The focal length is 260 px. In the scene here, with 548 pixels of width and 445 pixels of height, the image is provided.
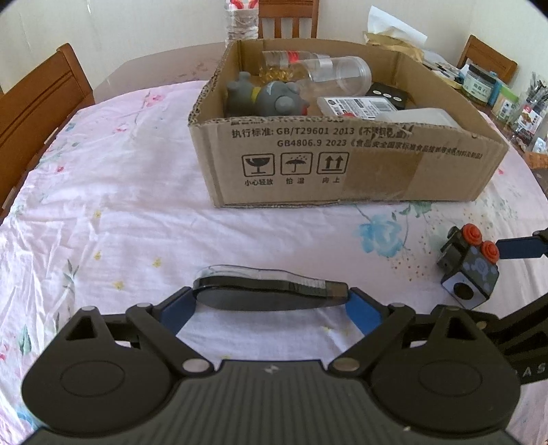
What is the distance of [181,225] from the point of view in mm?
182

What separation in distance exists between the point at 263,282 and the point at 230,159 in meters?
0.078

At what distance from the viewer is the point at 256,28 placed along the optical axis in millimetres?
361

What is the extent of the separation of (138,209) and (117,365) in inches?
6.33

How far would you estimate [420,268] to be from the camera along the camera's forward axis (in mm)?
164

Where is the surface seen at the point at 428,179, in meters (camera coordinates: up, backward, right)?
(0.039, -0.169, 0.123)

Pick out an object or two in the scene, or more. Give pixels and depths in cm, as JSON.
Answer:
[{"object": "cardboard box", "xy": [342, 164], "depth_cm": 15.8}, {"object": "plastic bottle", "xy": [241, 20], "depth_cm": 33.6}, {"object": "grey toy", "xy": [270, 97], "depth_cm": 19.2}, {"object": "cloth", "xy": [120, 191], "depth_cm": 20.0}]

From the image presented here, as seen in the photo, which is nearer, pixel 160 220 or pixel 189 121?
pixel 189 121

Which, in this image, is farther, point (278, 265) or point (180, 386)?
point (278, 265)

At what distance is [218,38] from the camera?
3.096 ft

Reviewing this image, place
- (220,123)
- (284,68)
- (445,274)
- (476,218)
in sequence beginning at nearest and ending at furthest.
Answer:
(220,123), (445,274), (476,218), (284,68)

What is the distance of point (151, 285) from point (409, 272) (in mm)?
179

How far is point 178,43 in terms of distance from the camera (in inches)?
36.78

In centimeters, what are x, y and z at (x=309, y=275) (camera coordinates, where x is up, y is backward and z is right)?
(-2.9, -16.2, 2.5)

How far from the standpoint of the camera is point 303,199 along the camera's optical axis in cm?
18.6

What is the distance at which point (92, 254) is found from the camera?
0.165 m

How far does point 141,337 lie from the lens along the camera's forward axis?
7.3cm

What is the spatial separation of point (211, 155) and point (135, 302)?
0.357 ft
